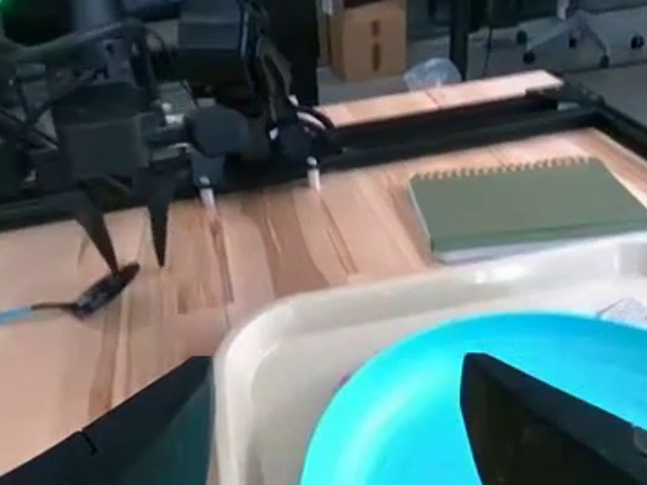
[INFO] gripper-frame up/down to the plate seen at [424, 449]: down: 13.9 cm
[INFO] remaining stroke from the jaw tips to the plate seen at [424, 449]: 16.5 cm
